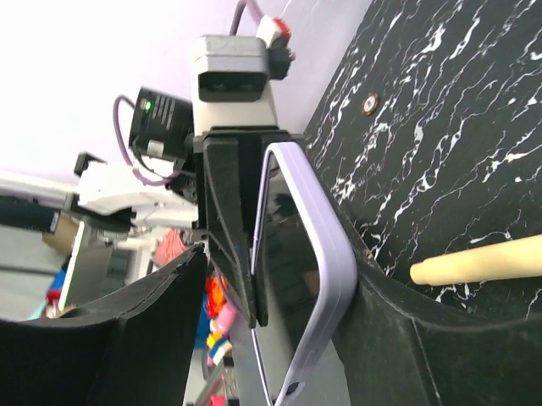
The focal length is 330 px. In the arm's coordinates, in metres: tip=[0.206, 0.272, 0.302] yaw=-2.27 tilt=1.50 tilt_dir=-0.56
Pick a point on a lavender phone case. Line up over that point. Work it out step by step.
Lavender phone case: pixel (332, 247)
Spot straight below the gripper: right of the picture
Error right in the picture ≈ 0.043 m (measured in the arm's xy plane; from this camera angle, the point appears left of the landing spot)
Error up in the picture ≈ -0.016 m
Picture right, in the arm's axes = (cos(yaw), sin(yaw)) = (cos(-2.27), sin(-2.27)) = (-0.644, -0.765)
Picture up, in the arm's axes = (-sin(yaw), cos(yaw)) = (0.765, -0.644)
Move = error right × picture right + error up × picture up = 0.043 × (-0.644, -0.765) + (-0.016) × (0.765, -0.644) = (-0.040, -0.023) m
New position = tip + move = (0.206, 0.272) + (-0.040, -0.023) = (0.166, 0.249) m
Distance to move = √((-0.040)² + (-0.023)²) = 0.046 m
Lined up already (within 0.02 m)? 0.046 ≥ 0.02, so no
